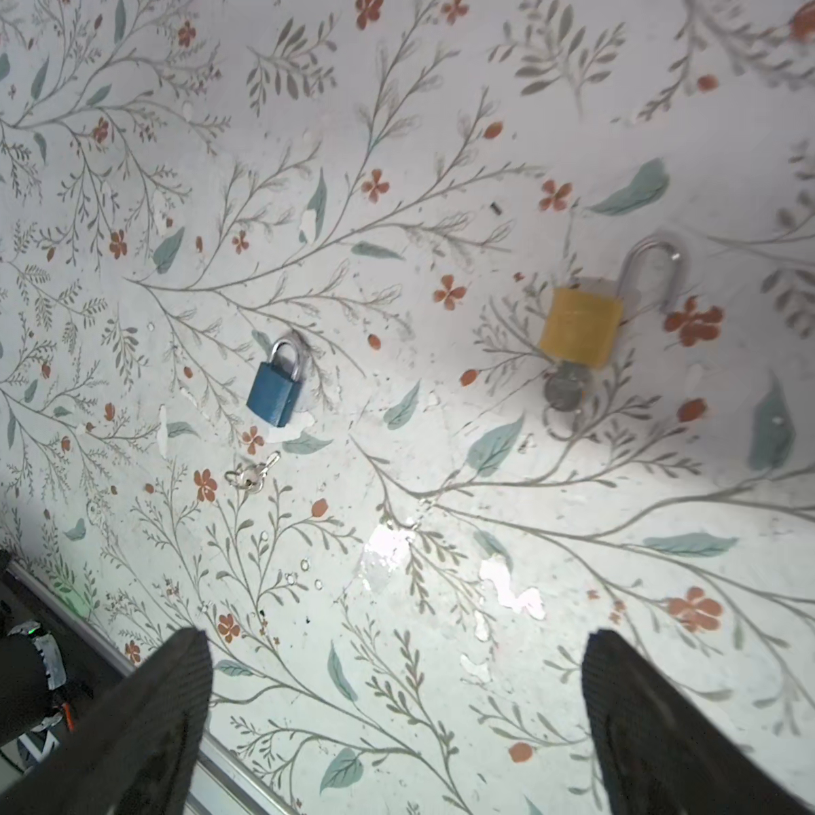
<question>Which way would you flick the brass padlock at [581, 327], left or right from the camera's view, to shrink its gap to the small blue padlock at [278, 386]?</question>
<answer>left</answer>
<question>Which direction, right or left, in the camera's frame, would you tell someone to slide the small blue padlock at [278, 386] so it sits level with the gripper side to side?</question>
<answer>right</answer>
